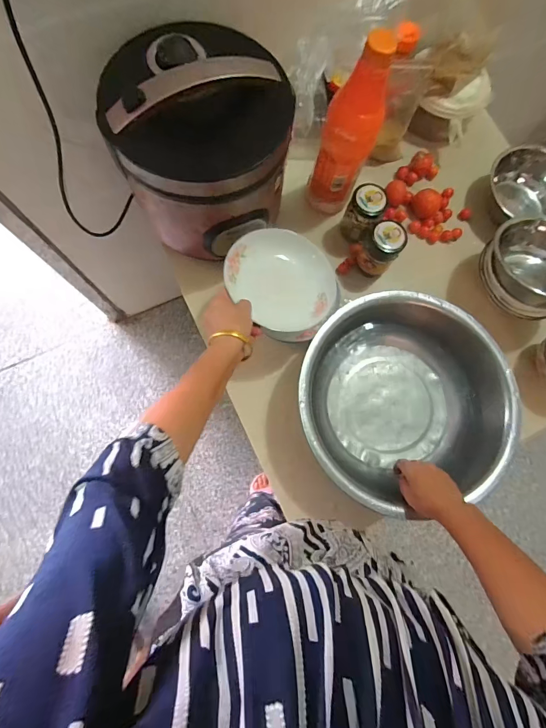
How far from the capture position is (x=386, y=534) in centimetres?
110.5

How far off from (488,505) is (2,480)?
1.512m

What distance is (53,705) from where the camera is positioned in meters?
0.150

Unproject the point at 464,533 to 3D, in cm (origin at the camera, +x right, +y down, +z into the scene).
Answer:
(21.4, 18.9, 39.4)

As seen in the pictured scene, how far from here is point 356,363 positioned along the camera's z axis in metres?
0.632

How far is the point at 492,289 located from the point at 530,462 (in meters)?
0.837

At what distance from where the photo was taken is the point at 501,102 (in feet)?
4.249

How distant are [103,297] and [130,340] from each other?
0.190 meters

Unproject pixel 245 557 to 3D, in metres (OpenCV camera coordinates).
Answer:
(-0.031, 0.218, 0.398)

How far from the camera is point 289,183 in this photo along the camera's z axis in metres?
0.769

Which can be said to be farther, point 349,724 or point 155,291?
point 155,291

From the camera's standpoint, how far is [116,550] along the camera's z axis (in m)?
0.233

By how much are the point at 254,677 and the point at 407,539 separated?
3.726 ft

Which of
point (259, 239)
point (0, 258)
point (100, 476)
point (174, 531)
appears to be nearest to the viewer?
point (100, 476)

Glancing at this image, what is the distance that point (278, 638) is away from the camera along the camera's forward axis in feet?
0.692

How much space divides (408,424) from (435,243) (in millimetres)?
369

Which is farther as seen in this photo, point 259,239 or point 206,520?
point 206,520

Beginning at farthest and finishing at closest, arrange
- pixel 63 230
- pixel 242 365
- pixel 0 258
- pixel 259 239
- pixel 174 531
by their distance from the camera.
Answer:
pixel 0 258
pixel 174 531
pixel 63 230
pixel 242 365
pixel 259 239

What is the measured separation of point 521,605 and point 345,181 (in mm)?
621

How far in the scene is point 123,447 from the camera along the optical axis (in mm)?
325

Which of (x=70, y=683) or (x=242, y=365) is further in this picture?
(x=242, y=365)

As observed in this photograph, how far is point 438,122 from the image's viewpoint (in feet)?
2.355

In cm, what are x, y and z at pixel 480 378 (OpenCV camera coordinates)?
(34.2, 2.3, 58.3)
